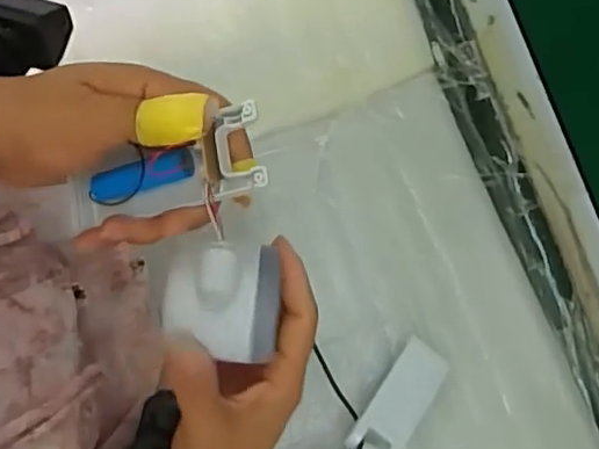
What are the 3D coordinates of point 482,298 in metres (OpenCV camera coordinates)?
(0.150, 0.059, 0.547)

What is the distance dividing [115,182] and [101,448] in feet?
0.631

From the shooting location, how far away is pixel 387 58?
571 millimetres

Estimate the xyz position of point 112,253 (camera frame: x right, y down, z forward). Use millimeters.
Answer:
(-120, 18, 424)

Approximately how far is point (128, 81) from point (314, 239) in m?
0.305

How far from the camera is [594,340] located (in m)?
0.543

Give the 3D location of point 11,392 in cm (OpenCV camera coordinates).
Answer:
(-12.2, 7.1, 28.4)

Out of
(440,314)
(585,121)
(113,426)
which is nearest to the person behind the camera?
(113,426)

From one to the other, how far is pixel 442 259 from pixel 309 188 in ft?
0.417

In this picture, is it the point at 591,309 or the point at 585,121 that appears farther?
the point at 585,121

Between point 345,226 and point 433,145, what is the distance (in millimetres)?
103

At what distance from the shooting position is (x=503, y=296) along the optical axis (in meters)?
0.547

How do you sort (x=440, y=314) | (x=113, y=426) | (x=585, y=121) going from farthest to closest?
(x=585, y=121), (x=440, y=314), (x=113, y=426)

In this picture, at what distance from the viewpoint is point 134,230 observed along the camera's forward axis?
1.020ft

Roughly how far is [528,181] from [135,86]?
1.274ft

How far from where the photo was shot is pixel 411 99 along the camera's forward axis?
0.568 m

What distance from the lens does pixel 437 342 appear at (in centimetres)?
54.4

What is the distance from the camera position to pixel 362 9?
0.578m

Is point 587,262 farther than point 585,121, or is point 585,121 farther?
point 585,121

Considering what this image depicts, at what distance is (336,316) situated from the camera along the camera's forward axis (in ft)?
1.821

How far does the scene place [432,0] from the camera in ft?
1.952

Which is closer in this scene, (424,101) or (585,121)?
(424,101)

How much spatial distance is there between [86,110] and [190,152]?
0.048 meters
